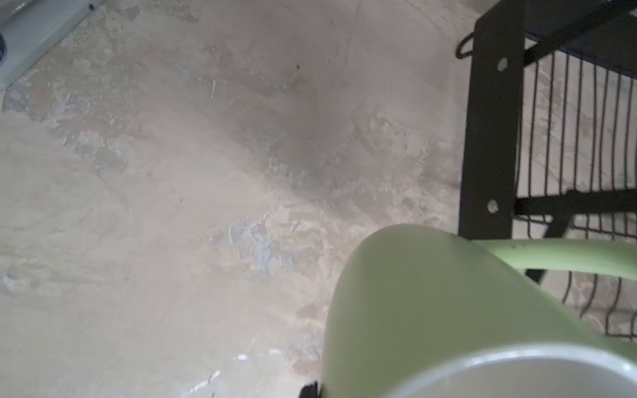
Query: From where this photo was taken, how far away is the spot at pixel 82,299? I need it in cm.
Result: It's 19.7 centimeters away.
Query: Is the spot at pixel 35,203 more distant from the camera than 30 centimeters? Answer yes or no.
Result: No.
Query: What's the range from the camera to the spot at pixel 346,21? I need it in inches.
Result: Close to 10.2 inches.
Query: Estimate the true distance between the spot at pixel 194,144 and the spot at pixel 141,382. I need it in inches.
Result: 5.8 inches or so.
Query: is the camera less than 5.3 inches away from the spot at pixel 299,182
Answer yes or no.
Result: No.
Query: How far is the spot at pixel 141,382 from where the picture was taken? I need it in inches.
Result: 7.9 inches from the camera.
